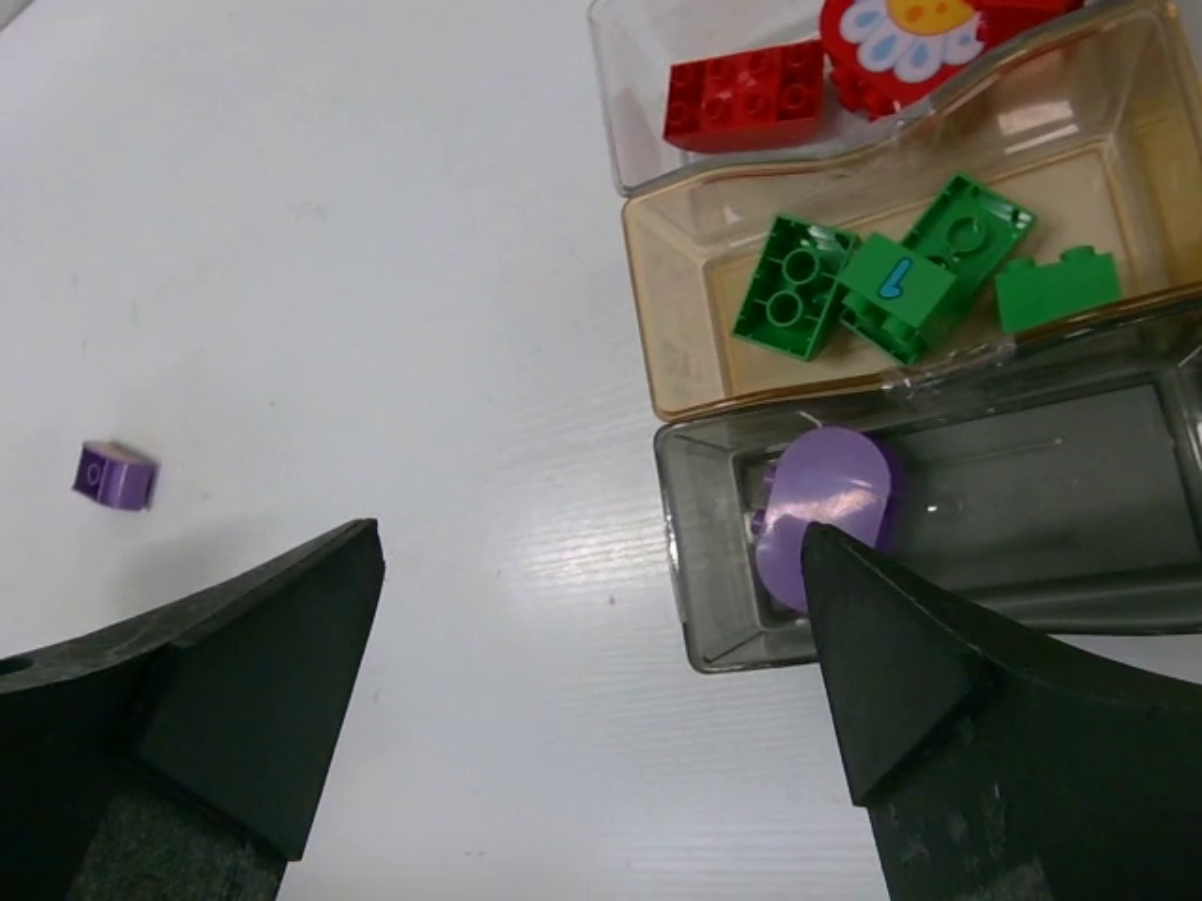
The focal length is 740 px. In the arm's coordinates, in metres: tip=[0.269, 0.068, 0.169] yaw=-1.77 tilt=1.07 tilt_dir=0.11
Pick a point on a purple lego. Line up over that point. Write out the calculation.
Purple lego: pixel (115, 477)
Spot straight below the gripper: (769, 539)
Offset right in the picture ≈ -0.421 m
Offset up in the picture ≈ 0.035 m
Picture right, in the arm's axes = (cos(yaw), sin(yaw)) = (cos(-1.77), sin(-1.77)) = (-0.198, -0.980)
Picture up, in the arm's axes = (-sin(yaw), cos(yaw)) = (0.980, -0.198)
Move = offset right × picture right + offset up × picture up = -0.421 × (-0.198, -0.980) + 0.035 × (0.980, -0.198) = (0.118, 0.406) m
New position = tip + move = (0.269, 0.068) + (0.118, 0.406) = (0.387, 0.474) m
Length of the move = √(0.118² + 0.406²) = 0.423 m
Lined up before the move (within 0.02 m)? 0.423 ≥ 0.02, so no
